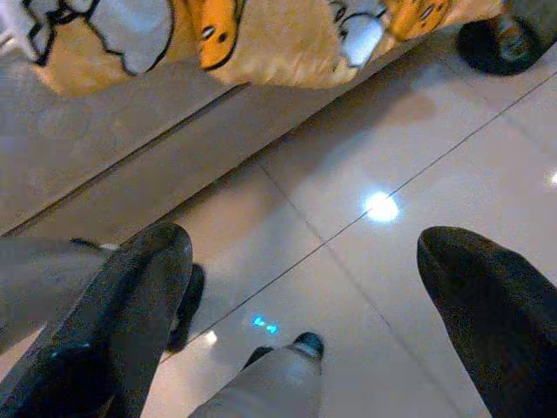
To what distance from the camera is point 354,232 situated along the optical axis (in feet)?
2.436

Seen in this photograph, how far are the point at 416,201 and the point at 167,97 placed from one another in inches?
21.44

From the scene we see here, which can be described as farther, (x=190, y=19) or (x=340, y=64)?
(x=340, y=64)

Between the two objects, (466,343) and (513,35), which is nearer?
(466,343)

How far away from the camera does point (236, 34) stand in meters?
0.383

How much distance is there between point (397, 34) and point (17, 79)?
0.577 meters

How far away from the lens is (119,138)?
1.599 ft

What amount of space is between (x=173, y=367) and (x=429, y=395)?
19.00 inches

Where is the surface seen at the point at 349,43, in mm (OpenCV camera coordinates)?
(114, -262, 571)

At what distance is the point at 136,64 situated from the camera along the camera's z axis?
397mm

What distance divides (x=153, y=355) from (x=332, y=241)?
67.9 centimetres

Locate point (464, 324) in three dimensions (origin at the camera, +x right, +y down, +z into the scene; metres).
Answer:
(0.043, 0.028, 0.081)

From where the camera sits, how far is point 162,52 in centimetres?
40.8

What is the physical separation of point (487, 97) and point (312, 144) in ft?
1.426

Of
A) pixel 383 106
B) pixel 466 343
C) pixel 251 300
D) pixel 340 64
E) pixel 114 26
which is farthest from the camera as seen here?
pixel 383 106

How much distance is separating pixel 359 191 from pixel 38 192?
1.909 feet

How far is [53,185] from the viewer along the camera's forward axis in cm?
47.5

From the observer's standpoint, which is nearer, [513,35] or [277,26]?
[277,26]

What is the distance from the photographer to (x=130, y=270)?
0.071 m

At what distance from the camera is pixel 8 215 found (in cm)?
48.4

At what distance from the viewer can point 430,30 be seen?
2.181ft

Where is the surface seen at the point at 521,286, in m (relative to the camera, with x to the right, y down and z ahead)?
(0.046, 0.015, 0.066)

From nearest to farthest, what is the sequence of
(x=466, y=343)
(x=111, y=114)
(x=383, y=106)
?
(x=466, y=343) < (x=111, y=114) < (x=383, y=106)
